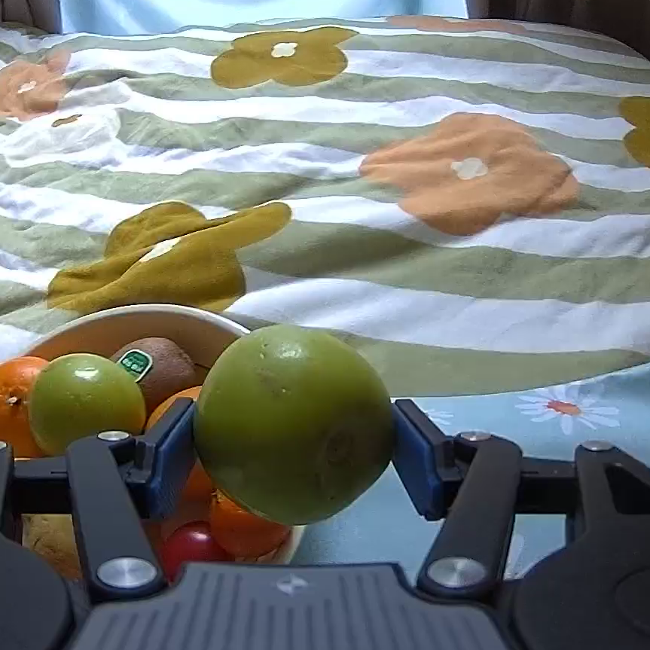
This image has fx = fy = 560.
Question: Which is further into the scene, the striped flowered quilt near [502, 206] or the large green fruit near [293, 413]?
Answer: The striped flowered quilt is deeper.

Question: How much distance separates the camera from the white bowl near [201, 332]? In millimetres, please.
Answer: 302mm or so.

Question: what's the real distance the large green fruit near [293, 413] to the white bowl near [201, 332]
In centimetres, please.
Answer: roughly 19.2cm

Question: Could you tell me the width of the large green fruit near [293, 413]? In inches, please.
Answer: I'd estimate 1.8in.

